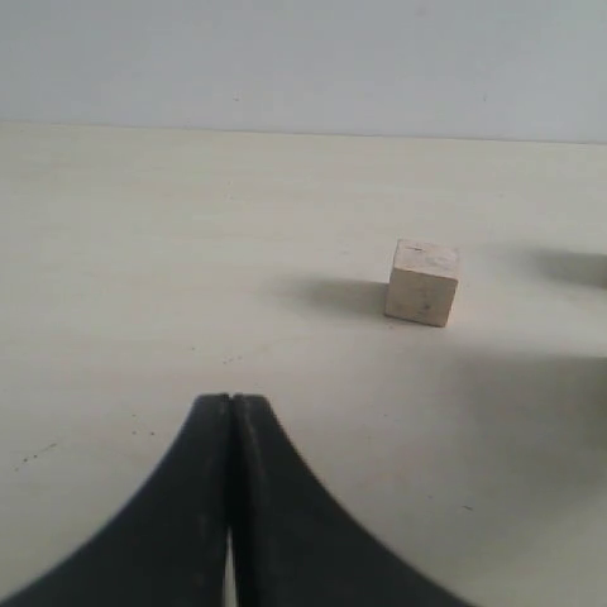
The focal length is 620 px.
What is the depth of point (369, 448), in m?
0.329
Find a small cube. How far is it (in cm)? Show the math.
Pixel: (423, 287)
Opposite edges: (415, 322), (431, 244)
Apparent span = √((431 - 415)² + (322 - 244)²) = 80 px
Real span ≈ 5.3 cm
Distance from the camera = focal length · real span / apparent span = 620 · 5.3 / 80 = 41.1 cm
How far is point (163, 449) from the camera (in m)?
0.326
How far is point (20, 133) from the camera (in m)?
0.651
